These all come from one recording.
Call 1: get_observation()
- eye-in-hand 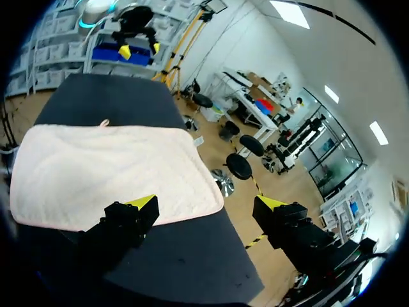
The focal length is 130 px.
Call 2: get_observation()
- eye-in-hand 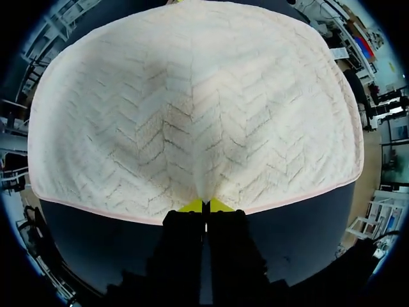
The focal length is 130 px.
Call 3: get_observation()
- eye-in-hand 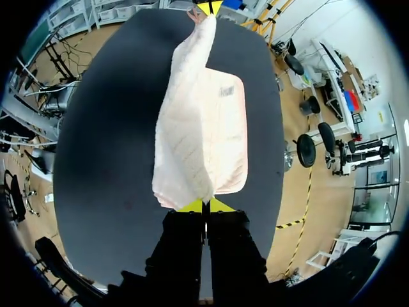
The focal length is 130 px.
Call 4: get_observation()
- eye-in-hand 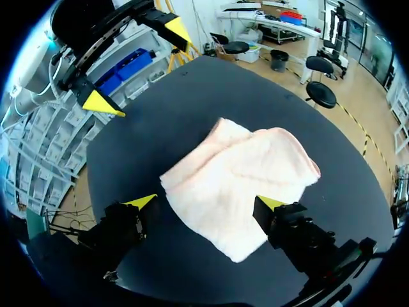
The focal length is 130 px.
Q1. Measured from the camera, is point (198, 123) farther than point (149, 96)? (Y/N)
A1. N

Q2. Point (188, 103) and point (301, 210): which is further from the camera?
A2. point (188, 103)

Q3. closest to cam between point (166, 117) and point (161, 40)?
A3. point (166, 117)

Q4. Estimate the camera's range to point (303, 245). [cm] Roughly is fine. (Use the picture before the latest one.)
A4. 124 centimeters

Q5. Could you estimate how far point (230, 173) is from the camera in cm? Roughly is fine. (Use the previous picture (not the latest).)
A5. 32 centimeters

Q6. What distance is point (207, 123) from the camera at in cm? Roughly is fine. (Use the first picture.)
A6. 215 centimeters

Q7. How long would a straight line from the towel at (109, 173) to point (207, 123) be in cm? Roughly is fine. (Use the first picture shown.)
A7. 195 centimeters

